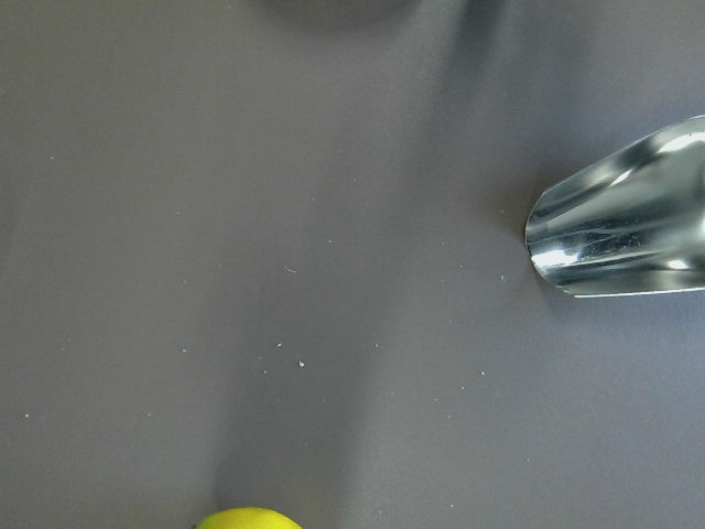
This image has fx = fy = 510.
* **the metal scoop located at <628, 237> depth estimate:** 12.3in
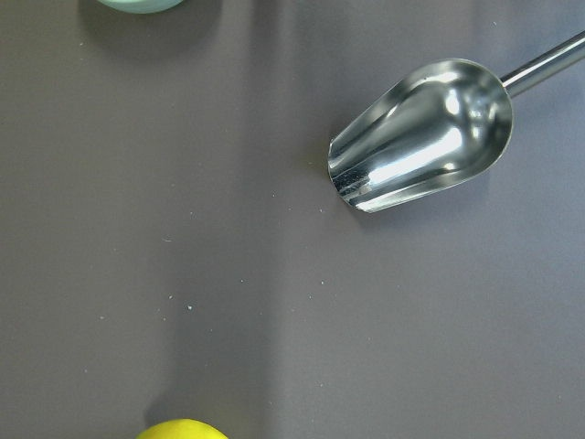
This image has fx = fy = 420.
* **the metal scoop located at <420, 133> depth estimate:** 13.7in
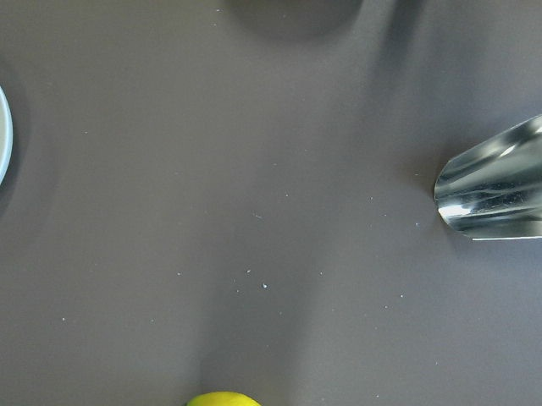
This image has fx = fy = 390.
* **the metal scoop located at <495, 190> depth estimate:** 12.7in
